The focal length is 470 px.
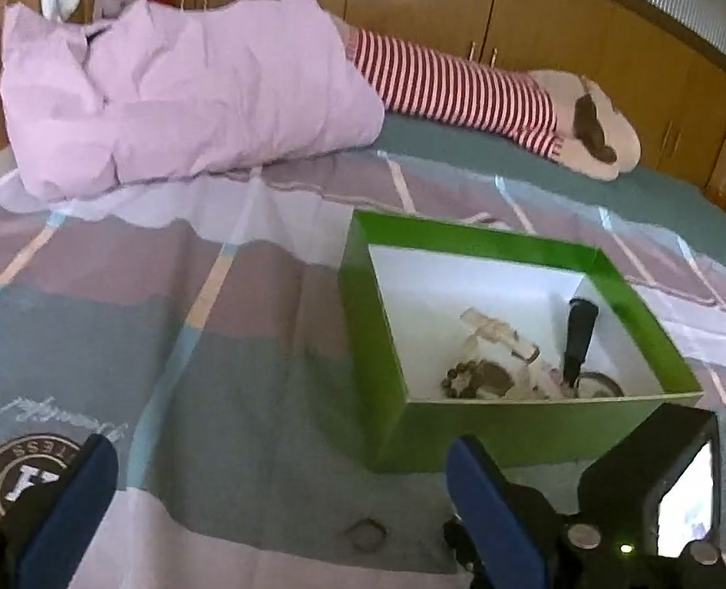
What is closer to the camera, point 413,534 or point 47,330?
point 413,534

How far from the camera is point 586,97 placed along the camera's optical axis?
3.219 feet

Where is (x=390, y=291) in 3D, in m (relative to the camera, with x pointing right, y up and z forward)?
(0.025, 0.003, 0.423)

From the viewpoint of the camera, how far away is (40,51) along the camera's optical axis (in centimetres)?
40.6

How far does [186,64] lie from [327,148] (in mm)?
229

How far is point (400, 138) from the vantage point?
2.713ft

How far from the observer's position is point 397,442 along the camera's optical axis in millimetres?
259

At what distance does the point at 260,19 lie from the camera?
62.4 cm

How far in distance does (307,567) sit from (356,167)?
54.2 centimetres

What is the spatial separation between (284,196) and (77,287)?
0.879ft

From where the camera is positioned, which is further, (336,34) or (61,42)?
(336,34)

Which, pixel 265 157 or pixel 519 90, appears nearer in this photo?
pixel 265 157

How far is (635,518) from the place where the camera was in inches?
4.73

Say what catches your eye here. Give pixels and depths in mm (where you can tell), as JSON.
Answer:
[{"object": "striped plush toy", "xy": [472, 93], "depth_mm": 976}, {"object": "crumpled pink duvet", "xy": [188, 93], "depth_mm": 504}, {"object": "black stick", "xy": [579, 335], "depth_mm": 419}, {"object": "dark ring", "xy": [368, 534]}, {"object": "green box", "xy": [510, 431], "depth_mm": 270}]

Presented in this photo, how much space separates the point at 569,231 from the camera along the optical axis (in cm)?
66.3

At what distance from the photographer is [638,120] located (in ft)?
4.171

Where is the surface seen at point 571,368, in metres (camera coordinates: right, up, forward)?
(0.192, -0.064, 0.397)

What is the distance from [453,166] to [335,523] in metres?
0.639
